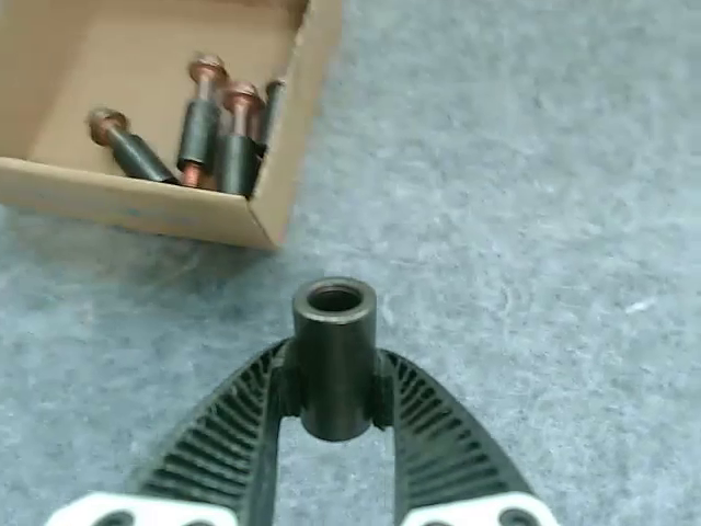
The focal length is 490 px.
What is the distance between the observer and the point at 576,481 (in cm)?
19.0

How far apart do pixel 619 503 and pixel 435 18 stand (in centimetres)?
24.5

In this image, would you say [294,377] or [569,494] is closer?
[294,377]

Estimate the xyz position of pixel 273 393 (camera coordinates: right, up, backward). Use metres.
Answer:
(-0.020, -0.028, -0.107)

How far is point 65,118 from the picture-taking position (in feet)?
0.875

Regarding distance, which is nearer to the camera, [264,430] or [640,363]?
[264,430]

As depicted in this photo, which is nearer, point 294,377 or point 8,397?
point 294,377

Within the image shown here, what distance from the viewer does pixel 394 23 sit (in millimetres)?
271

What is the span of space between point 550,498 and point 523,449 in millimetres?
19

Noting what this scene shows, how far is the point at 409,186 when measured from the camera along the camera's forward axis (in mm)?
238

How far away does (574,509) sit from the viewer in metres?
0.187

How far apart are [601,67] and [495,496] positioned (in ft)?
0.789

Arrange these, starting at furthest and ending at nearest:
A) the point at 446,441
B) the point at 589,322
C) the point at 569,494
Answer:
1. the point at 589,322
2. the point at 569,494
3. the point at 446,441

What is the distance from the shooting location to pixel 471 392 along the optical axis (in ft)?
0.668

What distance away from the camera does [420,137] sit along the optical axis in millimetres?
246

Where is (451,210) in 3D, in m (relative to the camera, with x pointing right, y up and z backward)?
(0.041, 0.025, -0.231)

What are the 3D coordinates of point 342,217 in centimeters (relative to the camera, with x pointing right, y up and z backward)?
(-1.0, 2.2, -23.5)

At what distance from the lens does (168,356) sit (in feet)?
0.724

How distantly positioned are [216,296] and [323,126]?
0.330ft

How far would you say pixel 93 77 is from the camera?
27.4 centimetres

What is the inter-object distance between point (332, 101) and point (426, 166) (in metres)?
0.062

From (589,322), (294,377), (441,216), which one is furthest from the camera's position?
(441,216)

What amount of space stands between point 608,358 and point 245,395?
161 millimetres
